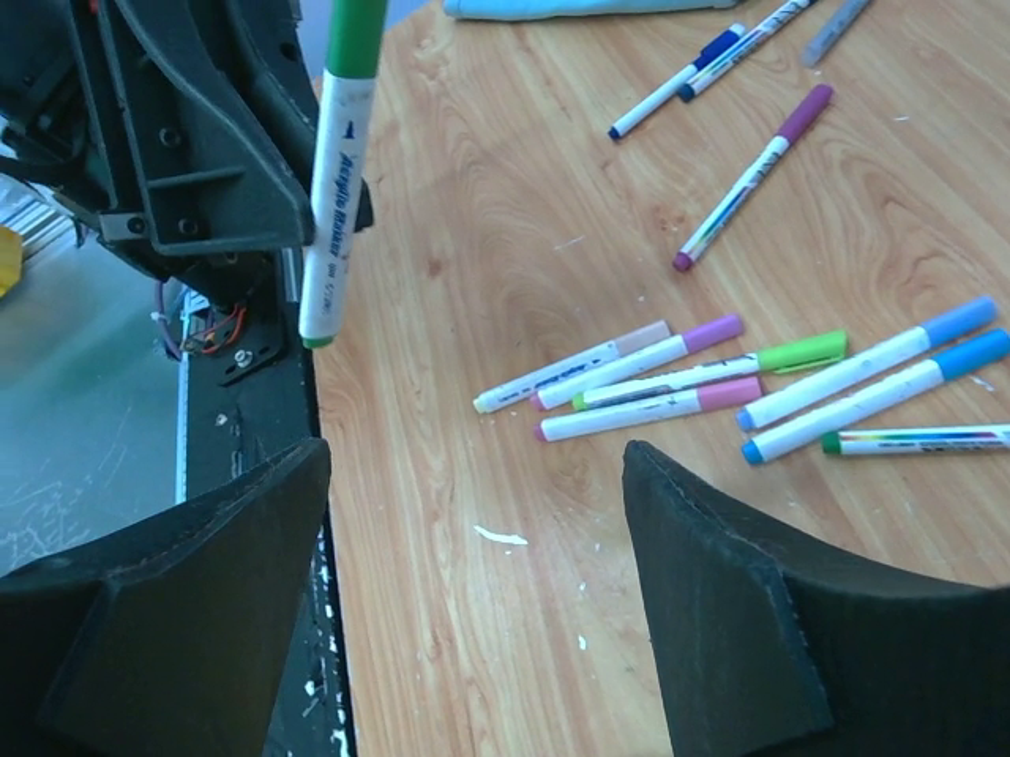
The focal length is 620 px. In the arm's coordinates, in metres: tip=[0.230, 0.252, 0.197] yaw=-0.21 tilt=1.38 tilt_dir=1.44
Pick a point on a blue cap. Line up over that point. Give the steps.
Blue cap: pixel (949, 327)
Going straight down, the gripper lands at: (637, 581)
Gap right in the picture ~ 0.159 m
Gap up in the picture ~ 0.097 m
Picture right, in the arm's axes = (cos(yaw), sin(yaw)) = (cos(-0.21), sin(-0.21)) = (0.978, -0.208)
Picture up, in the arm's axes = (-sin(yaw), cos(yaw)) = (0.208, 0.978)
Move = gap right * picture right + gap up * picture up = 0.159 * (0.978, -0.208) + 0.097 * (0.208, 0.978) = (0.176, 0.062) m
New position = tip + move = (0.230, 0.252) + (0.176, 0.062) = (0.406, 0.314) m
Length of the move = sqrt(0.176**2 + 0.062**2) = 0.187 m
Lined up before the move (within 0.02 m)? 0.187 >= 0.02, so no
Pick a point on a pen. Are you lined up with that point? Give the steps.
Pen: pixel (332, 248)
Going straight down, the gripper lands at: (637, 581)
Gap right in the picture ~ -0.038 m
Gap up in the picture ~ 0.063 m
Picture right, in the arm's axes = (cos(yaw), sin(yaw)) = (cos(-0.21), sin(-0.21)) = (0.978, -0.208)
Picture up, in the arm's axes = (-sin(yaw), cos(yaw)) = (0.208, 0.978)
Move = gap right * picture right + gap up * picture up = -0.038 * (0.978, -0.208) + 0.063 * (0.208, 0.978) = (-0.024, 0.070) m
New position = tip + move = (0.230, 0.252) + (-0.024, 0.070) = (0.206, 0.322) m
Length of the move = sqrt((-0.024)**2 + 0.070**2) = 0.074 m
Lined up (within 0.02 m)? 0.074 >= 0.02, so no
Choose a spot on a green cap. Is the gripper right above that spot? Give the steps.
Green cap: pixel (826, 347)
Going straight down, the gripper lands at: (637, 581)
Gap right in the picture ~ 0.107 m
Gap up in the picture ~ 0.099 m
Picture right, in the arm's axes = (cos(yaw), sin(yaw)) = (cos(-0.21), sin(-0.21)) = (0.978, -0.208)
Picture up, in the arm's axes = (-sin(yaw), cos(yaw)) = (0.208, 0.978)
Move = gap right * picture right + gap up * picture up = 0.107 * (0.978, -0.208) + 0.099 * (0.208, 0.978) = (0.125, 0.075) m
New position = tip + move = (0.230, 0.252) + (0.125, 0.075) = (0.355, 0.327) m
Length of the move = sqrt(0.125**2 + 0.075**2) = 0.146 m
Lined up (within 0.02 m)? 0.146 >= 0.02, so no
